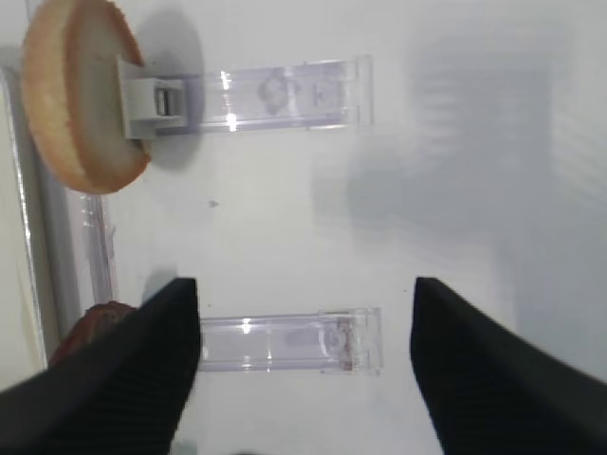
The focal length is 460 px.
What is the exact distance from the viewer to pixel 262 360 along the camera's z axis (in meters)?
0.292

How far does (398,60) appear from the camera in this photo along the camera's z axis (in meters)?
0.254

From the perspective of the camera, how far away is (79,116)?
0.185m

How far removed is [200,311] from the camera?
290mm

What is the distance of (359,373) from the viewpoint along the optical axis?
28.7 centimetres

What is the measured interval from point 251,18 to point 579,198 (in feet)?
0.679

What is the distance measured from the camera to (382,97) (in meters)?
0.258

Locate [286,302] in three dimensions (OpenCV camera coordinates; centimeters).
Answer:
(-1.2, 5.5, 28.4)

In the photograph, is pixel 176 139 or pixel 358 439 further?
pixel 358 439

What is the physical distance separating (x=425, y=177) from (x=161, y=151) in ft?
0.508

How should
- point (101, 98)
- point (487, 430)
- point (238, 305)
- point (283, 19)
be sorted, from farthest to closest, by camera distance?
point (238, 305), point (283, 19), point (101, 98), point (487, 430)

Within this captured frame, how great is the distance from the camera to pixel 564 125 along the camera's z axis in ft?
0.828

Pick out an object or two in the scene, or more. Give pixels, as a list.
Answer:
- clear rack [285,342]

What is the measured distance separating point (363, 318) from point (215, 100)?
0.156 m

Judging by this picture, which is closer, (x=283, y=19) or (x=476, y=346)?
(x=476, y=346)

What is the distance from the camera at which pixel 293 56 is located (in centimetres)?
25.9

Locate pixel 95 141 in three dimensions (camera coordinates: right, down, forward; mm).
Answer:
(-90, -30, 199)

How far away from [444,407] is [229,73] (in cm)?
21.6
